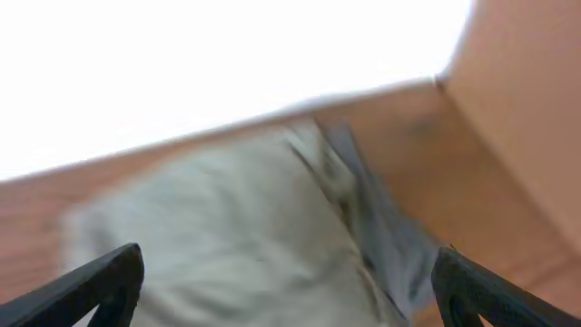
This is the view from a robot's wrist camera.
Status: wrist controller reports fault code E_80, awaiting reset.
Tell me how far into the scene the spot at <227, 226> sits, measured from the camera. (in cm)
Approximately 35.1 cm
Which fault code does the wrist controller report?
E_80
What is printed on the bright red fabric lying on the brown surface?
The fabric isn't bright red; it is a dull grey-green.
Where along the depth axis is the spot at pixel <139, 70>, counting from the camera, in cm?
Approximately 32.6 cm
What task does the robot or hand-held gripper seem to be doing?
It seems to be handling a piece of fabric, perhaps to pick it up or fold it.
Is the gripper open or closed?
The gripper is open, with its two dark fingers wide apart.
